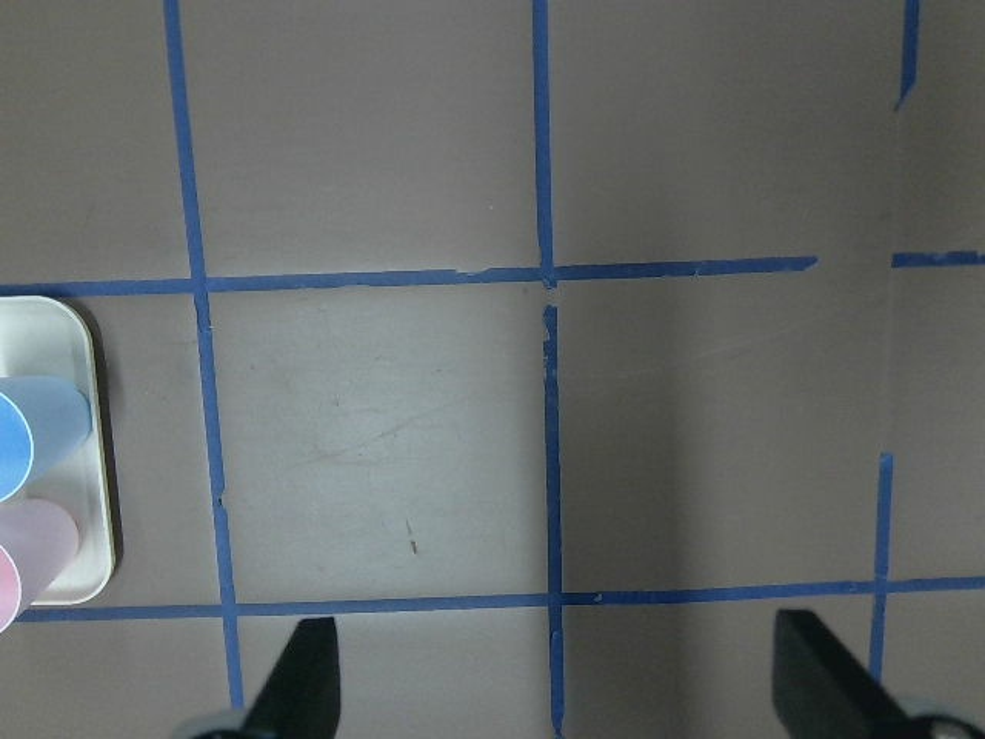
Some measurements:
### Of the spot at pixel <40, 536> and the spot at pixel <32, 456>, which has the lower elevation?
spot at pixel <40, 536>

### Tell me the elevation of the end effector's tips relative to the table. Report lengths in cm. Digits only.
34.7

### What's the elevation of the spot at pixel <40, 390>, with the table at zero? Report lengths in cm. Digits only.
3.2

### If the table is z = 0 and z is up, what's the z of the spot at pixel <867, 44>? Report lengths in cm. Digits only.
0.0

